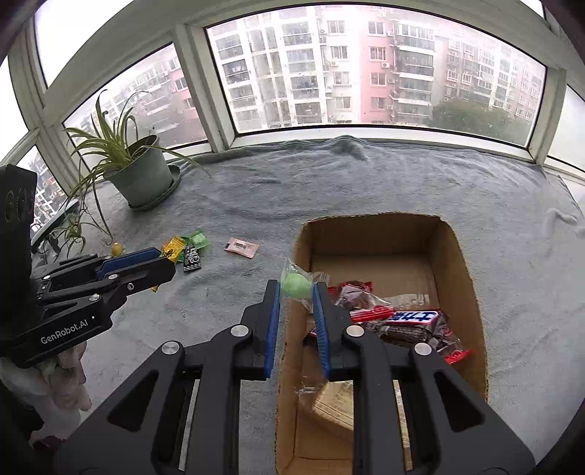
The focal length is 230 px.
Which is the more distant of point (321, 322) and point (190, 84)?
point (190, 84)
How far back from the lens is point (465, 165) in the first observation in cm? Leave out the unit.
36.2
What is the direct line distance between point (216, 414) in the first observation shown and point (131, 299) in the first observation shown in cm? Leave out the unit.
34.2
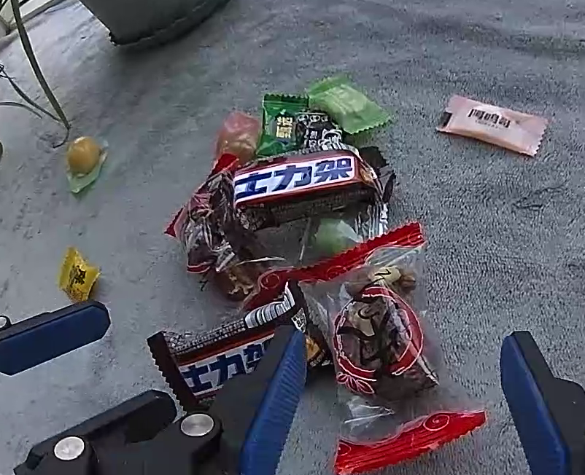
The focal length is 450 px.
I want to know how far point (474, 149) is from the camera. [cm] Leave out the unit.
18.9
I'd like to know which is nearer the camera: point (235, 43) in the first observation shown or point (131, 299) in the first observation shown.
point (131, 299) in the first observation shown
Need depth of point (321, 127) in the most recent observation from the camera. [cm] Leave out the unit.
21.9
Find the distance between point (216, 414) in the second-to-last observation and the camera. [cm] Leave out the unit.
4.1
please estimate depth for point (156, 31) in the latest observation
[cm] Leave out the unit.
33.3
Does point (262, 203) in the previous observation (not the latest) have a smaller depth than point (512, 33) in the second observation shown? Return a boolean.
False
